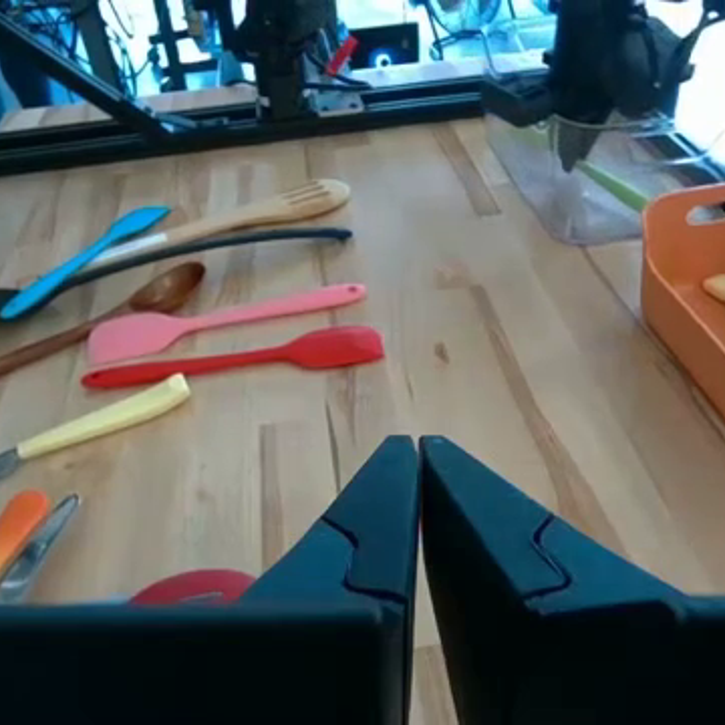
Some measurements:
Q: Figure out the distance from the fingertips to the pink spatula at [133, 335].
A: I'd put it at 41.4 cm.
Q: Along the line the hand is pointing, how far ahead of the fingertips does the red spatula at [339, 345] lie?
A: About 33.8 cm along the axis.
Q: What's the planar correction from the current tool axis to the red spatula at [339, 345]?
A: The alignment correction needed for the red spatula at [339, 345] in the gripper frame is 3.0 cm to the left and 9.7 cm down.
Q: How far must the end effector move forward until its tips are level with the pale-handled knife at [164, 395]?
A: 29.4 cm more.
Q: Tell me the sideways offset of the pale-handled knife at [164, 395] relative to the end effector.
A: Estimate: 14.2 cm to the left.
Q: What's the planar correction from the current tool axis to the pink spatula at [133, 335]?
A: You'd move 18.1 cm to the left and 9.7 cm down.
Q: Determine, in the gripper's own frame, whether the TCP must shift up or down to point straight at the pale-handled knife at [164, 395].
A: Shift down.
